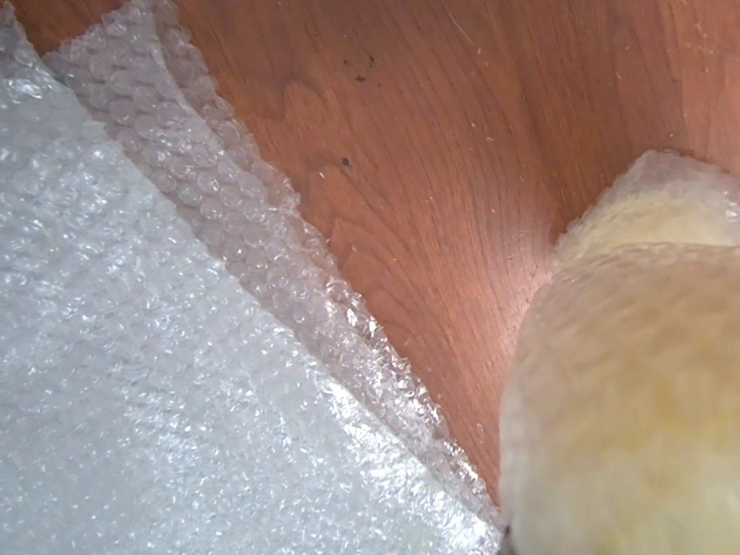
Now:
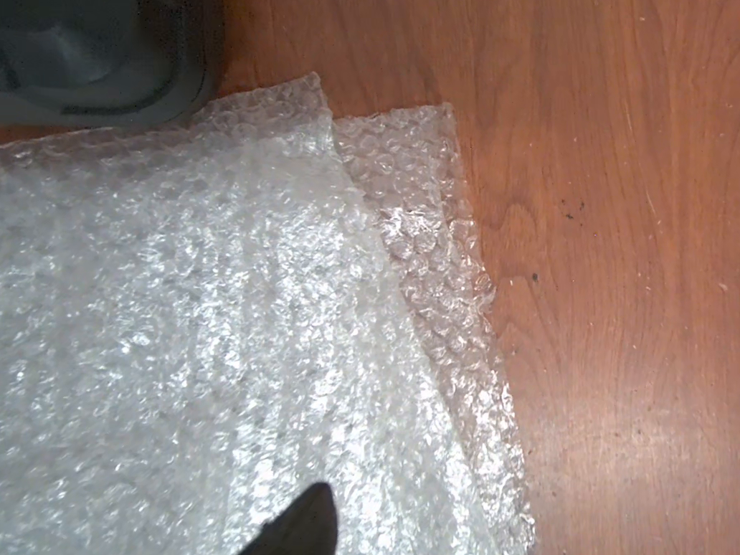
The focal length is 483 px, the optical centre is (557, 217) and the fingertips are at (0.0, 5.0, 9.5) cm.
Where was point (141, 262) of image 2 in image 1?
out of view
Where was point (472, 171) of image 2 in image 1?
[224, 58]
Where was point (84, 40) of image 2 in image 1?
out of view
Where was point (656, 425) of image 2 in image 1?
[545, 290]
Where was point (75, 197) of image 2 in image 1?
out of view
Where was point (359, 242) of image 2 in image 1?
[115, 178]
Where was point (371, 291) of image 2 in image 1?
[160, 223]
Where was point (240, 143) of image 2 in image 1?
out of view
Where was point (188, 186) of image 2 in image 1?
out of view
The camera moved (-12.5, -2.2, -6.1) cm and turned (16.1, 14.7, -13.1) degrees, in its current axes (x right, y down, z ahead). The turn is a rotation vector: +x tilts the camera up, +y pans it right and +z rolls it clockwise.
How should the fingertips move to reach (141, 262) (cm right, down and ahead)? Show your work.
Match in image 1: out of view, so can't triangulate
Depth by eye ≈ 18.1 cm
Right of the camera = (x − centre x) × depth ÷ focal length = (141 − 557) × 18.1 ÷ 483 = -15.6 cm
Down from the camera = (y − centre y) × depth ÷ focal length = (262 − 217) × 18.1 ÷ 483 = 1.7 cm
From the fingertips = (right, down, depth) − fingertips = (-15.6, 1.7, 18.1) − (0.0, 5.0, 9.5) = (-15.6, -3.3, 8.6) cm
Between the fingers? no
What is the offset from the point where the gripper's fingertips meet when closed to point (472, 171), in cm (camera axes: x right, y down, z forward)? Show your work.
Match in image 1: (224, 58)
Lens distortion: small
Corrected for the turn = (224, 58) rotated by (-16.1, -14.7, 13.1) degrees = (80, 84)
Shift in x = 80 − 472 = -392 px
Pixels from centre = 80 − 557 = -477 px
Depth = (focal length × move right − pixels from centre × move ahead) ÷ shift = (483 × (-12.5) − (-477) × (-6.1)) ÷ (-392) = (-6037.5 − 2909.7) ÷ (-392) = -8947.2 ÷ (-392) = 22.8 cm
Right of the camera ≈ -4.0 cm
Down from the camera ≈ -2.0 cm
From the fingertips = (right, down, depth) − fingertips = (-4.0, -2.0, 22.8) − (0.0, 5.0, 9.5) = (-4.0, -7.0, 13.3) cm
Between the fingers? no
